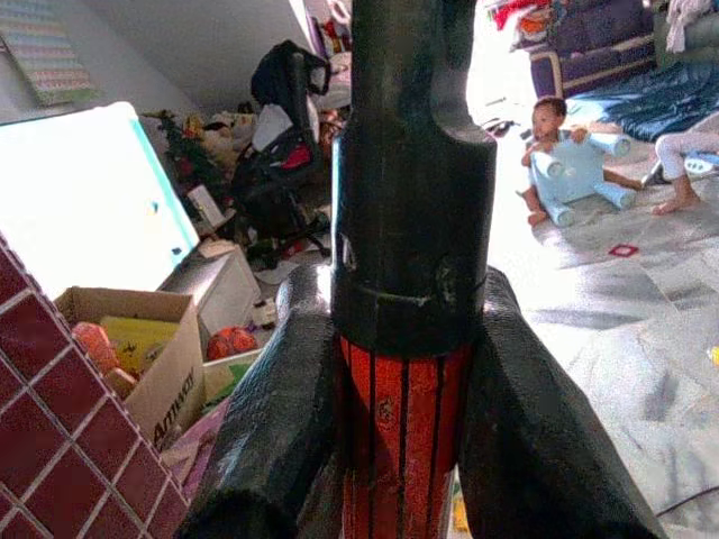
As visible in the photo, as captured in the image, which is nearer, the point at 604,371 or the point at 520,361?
the point at 520,361

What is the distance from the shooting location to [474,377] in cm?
7.0

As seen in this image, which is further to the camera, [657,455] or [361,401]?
[657,455]

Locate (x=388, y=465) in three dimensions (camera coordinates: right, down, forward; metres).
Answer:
(0.004, 0.033, 0.076)

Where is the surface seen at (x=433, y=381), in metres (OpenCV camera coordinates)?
(0.010, 0.017, 0.068)

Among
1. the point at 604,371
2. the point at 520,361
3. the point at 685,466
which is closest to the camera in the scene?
the point at 520,361

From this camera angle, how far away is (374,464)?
76 mm

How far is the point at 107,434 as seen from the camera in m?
0.350

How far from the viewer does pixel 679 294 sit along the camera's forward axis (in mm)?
1308

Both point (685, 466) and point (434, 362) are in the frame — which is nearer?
point (434, 362)

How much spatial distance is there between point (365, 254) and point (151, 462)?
1.354 ft

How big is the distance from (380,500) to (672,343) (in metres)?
1.352

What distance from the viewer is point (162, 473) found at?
0.403 metres

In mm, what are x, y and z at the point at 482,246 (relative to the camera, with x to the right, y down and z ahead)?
(17, -3, 64)

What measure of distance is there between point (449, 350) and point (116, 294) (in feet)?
3.248

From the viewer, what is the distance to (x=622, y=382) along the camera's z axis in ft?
3.630

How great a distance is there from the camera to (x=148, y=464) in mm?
387

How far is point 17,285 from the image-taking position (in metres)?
0.309

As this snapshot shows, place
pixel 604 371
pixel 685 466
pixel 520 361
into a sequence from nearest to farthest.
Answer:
pixel 520 361
pixel 685 466
pixel 604 371

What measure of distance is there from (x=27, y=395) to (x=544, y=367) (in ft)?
1.112

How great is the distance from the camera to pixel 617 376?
1.128 meters

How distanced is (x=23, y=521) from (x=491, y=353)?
325 millimetres

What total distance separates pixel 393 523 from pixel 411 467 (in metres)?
0.016
